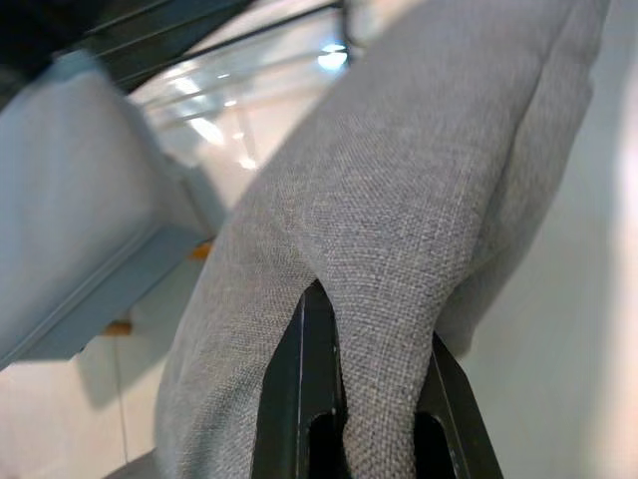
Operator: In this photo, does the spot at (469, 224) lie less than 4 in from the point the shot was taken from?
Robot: yes
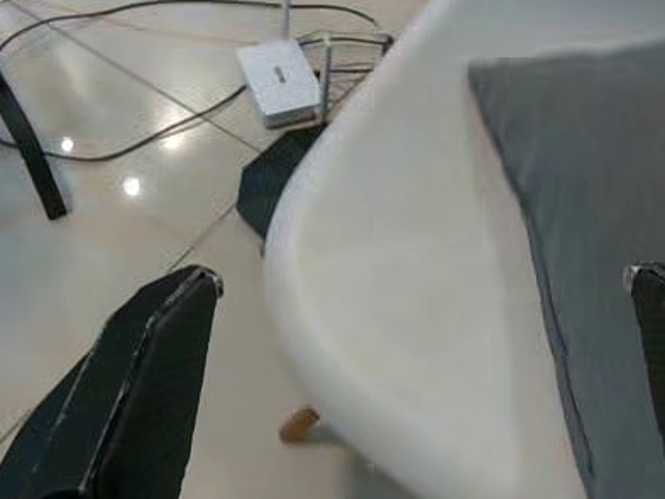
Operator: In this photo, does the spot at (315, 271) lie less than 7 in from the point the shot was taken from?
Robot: no
